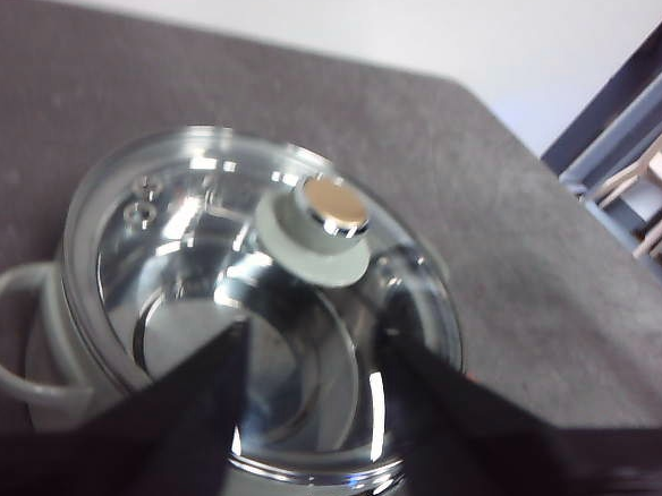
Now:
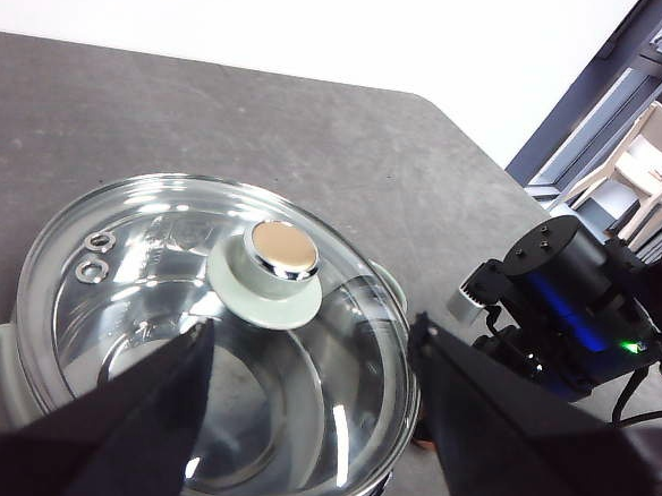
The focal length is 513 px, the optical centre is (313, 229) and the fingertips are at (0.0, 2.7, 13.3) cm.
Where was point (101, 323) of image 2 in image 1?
[141, 275]
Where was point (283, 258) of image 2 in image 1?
[335, 213]
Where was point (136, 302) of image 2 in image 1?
[174, 260]
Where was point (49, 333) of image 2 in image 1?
[94, 275]
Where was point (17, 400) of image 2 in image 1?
[61, 337]
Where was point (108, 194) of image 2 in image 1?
[154, 143]
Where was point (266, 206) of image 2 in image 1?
[311, 169]
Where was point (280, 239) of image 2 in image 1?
[331, 194]
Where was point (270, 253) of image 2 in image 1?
[322, 206]
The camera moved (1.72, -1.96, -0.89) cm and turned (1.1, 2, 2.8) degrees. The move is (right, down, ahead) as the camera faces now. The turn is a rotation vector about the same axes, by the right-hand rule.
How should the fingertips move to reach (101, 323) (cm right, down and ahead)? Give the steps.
Same point in image 1: (141, 275)
Lens distortion: small
Without the rotation = (141, 275) rotated by (-1.1, -2, -2.8) degrees = (123, 294)
Parallax in y = 294 - 323 = -29 px
Pixels from centre = 294 - 229 = 65 px
Depth = (focal length × move down - pixels from centre × move ahead) / parallax = (513 × (-1.96) - 65 × (-0.89)) / (-29) = (-1005.48 - (-57.85)) / (-29) = -947.63 / (-29) = 32.7 cm
Right of the camera ≈ -13.4 cm
Down from the camera ≈ 6.0 cm
From the fingertips = (right, down, depth) - fingertips = (-13.4, 6.0, 32.7) - (0.0, 2.7, 13.3) = (-13.4, 3.3, 19.4) cm
Between the fingers? no
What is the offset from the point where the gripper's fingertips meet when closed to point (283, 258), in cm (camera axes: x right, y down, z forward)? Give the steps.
Same point in image 1: (335, 213)
Lens distortion: small
Without the rotation = (335, 213) rotated by (-1.1, -2, -2.8) degrees = (317, 222)
Parallax in y = 222 - 258 = -36 px
Pixels from centre = 222 - 229 = -7 px
Depth = (focal length × move down - pixels from centre × move ahead) / parallax = (513 × (-1.96) - (-7) × (-0.89)) / (-36) = (-1005.48 - 6.23) / (-36) = -1011.71 / (-36) = 28.1 cm
Right of the camera = (x - centre x) × depth / focal length = (283 - 313) × 28.1 / 513 = -1.6 cm
Down from the camera = (y - centre y) × depth / focal length = (258 - 229) × 28.1 / 513 = 1.6 cm
From the fingertips = (right, down, depth) - fingertips = (-1.6, 1.6, 28.1) - (0.0, 2.7, 13.3) = (-1.6, -1.1, 14.8) cm
Between the fingers? no
